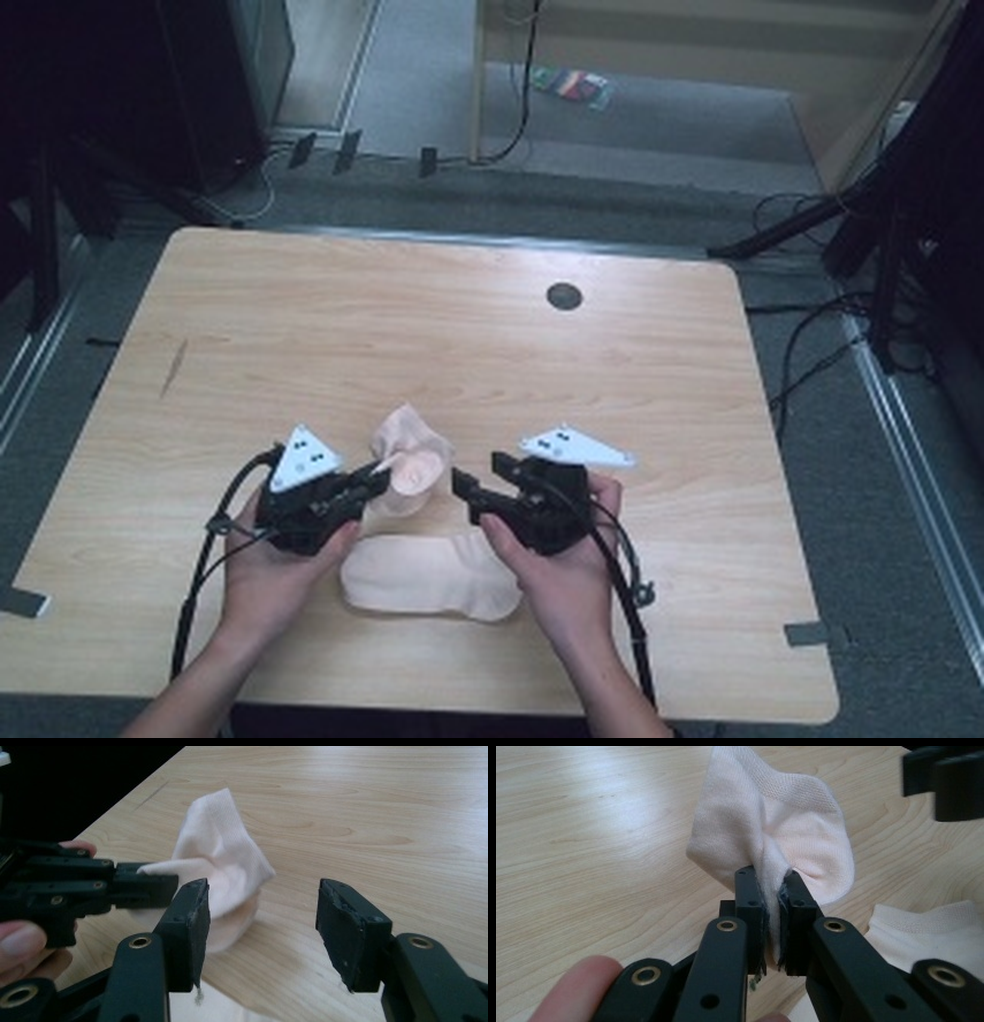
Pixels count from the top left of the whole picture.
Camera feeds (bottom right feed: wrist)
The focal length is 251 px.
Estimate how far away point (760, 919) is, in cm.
7.8
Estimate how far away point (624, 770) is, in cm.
26.4
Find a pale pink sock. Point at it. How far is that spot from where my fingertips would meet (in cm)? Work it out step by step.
Where the fingertips would meet: pixel (761, 900), depth ≈ 11.4 cm
Pale pink sock: pixel (784, 832), depth ≈ 11.4 cm
Ahead = object depth − fingertip depth = 11.4 − 11.4 = 0.0 cm
Right of the fingertips ≈ 1.1 cm
Down from the fingertips ≈ -3.1 cm
Distance = √(ahead² + right² + down²) = √(0.0² + 1.1² + (-3.1)²) = 3.3 cm
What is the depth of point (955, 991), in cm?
5.2
